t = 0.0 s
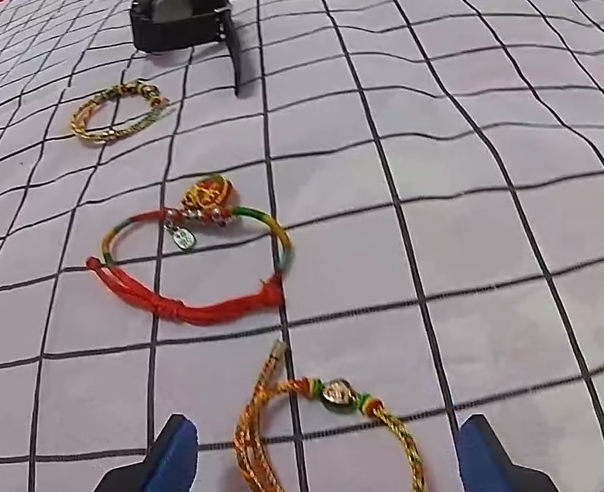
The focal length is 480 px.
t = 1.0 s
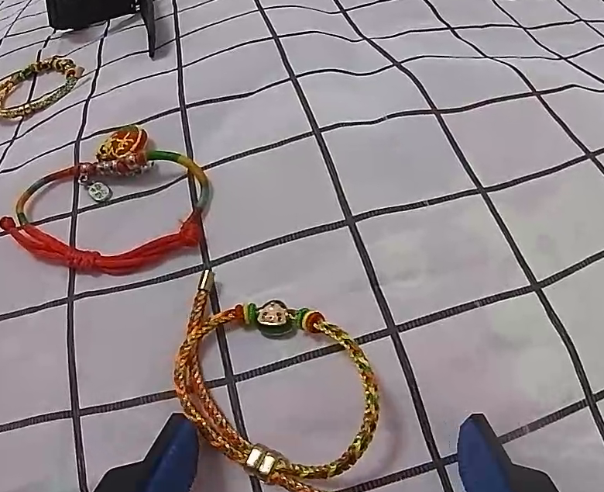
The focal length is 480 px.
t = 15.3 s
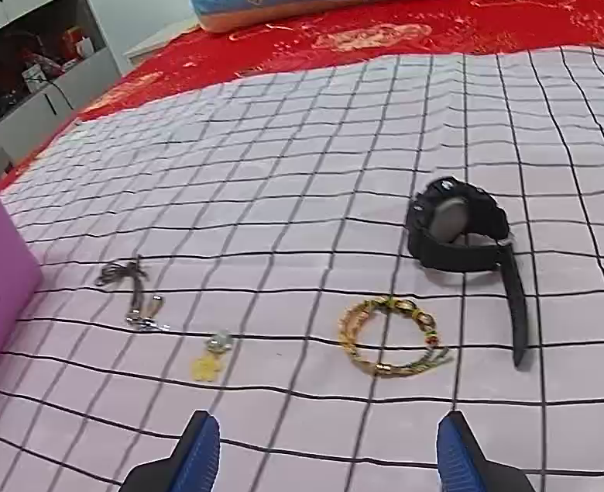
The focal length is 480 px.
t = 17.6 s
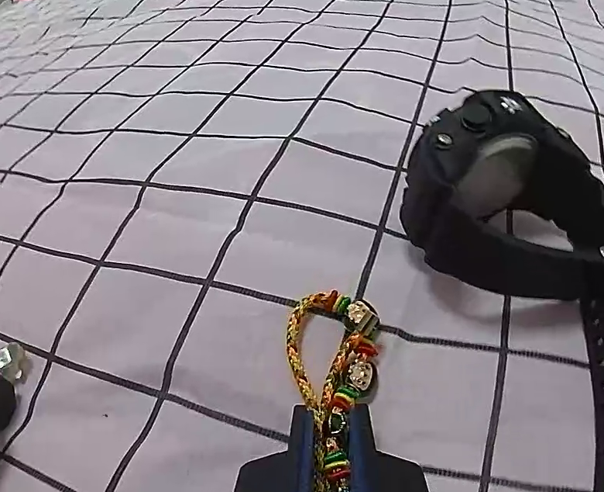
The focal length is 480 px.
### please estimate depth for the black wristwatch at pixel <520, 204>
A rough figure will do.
16cm

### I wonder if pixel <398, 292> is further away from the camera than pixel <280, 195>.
no

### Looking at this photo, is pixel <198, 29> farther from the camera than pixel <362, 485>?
yes

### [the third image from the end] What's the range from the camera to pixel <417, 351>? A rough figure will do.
12cm

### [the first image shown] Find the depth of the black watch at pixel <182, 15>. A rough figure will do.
29cm

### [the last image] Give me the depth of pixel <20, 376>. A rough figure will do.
13cm

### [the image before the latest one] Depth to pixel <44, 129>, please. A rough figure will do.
192cm

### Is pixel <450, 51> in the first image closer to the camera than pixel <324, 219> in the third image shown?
yes

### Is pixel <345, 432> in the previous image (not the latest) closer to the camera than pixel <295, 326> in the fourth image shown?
no

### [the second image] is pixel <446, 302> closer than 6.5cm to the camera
no

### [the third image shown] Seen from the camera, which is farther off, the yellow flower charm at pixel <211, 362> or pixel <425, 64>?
pixel <425, 64>

